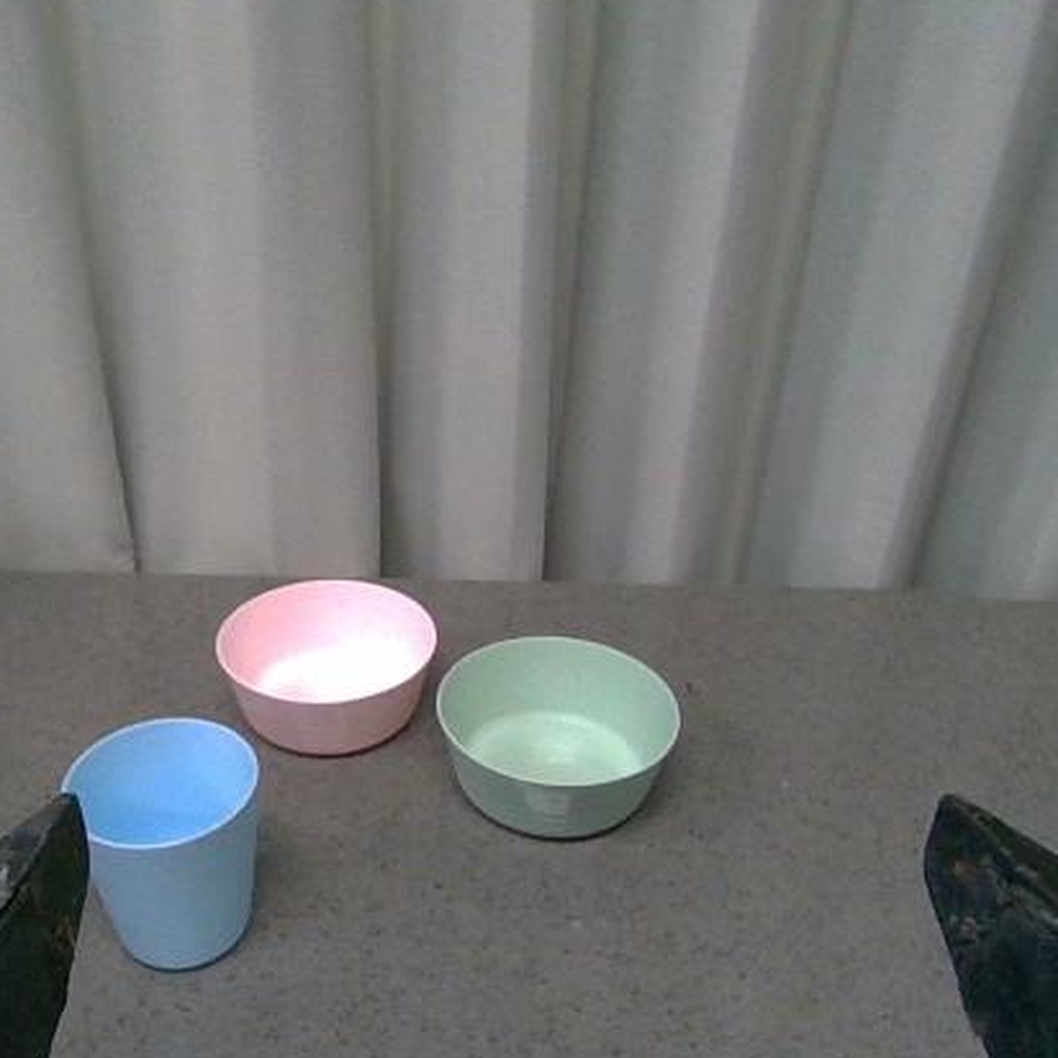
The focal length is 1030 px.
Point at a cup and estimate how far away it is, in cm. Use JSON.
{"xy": [163, 787], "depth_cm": 44.7}
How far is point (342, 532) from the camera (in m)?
0.69
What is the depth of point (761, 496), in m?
0.72
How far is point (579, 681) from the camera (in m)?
0.55
